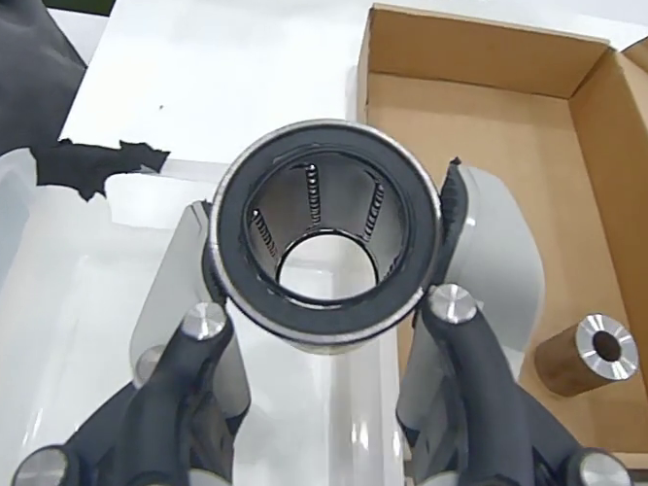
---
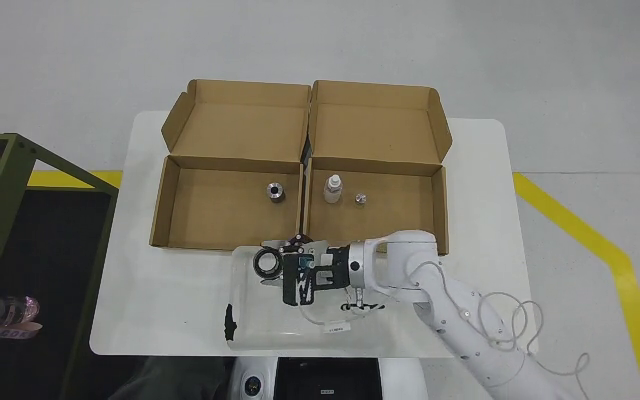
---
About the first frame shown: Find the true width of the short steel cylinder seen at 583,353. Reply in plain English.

Around 3.8 cm across.

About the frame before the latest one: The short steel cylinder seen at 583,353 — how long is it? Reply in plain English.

Approximately 6.2 cm.

